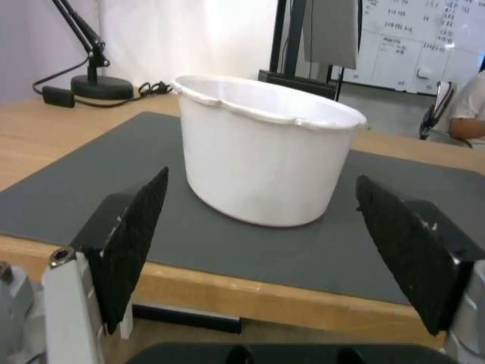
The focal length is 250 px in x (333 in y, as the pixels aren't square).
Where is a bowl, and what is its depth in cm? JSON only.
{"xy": [268, 151], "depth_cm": 22.9}
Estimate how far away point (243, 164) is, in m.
0.239
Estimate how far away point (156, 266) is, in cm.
21.0
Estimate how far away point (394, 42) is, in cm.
263.4
